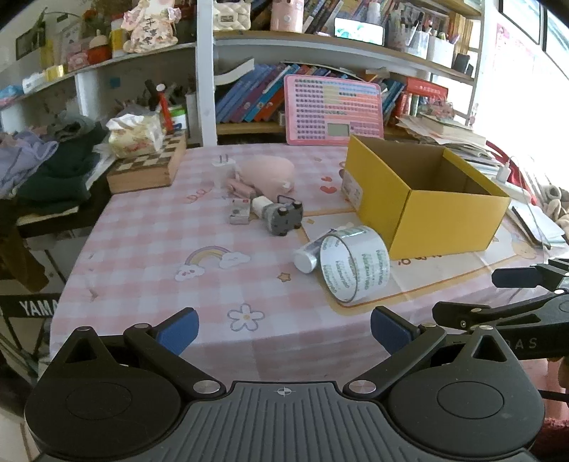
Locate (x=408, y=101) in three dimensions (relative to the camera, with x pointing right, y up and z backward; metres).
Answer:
(0.470, 0.552, -0.830)

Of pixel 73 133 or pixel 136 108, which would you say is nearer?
pixel 73 133

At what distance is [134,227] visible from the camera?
1.316 feet

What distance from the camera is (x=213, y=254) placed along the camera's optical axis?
14.21 inches

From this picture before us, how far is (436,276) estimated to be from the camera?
34.6 cm

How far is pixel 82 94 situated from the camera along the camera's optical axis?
0.538 meters

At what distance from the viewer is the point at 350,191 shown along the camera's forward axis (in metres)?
0.482

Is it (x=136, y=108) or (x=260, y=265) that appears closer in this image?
(x=260, y=265)

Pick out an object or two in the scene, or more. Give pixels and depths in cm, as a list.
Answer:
- grey toy car [285, 216]: 38.4 cm
- pink keyboard toy [333, 110]: 70.5 cm
- open yellow cardboard box [427, 213]: 31.7 cm
- white plug [223, 170]: 48.2 cm
- wooden chessboard box [148, 168]: 47.6 cm
- small white-capped bottle [308, 255]: 32.4 cm

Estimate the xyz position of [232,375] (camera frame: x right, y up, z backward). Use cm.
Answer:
(-6.4, -15.6, -28.9)

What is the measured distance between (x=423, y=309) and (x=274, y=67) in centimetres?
73.7

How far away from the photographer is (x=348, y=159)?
0.474 meters

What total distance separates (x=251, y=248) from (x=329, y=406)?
1.079 ft

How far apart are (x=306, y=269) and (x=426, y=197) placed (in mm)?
180

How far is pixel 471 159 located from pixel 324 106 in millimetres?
488

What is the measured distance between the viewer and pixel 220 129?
2.315 ft

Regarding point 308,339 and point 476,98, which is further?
point 476,98

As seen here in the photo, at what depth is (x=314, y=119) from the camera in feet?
2.306
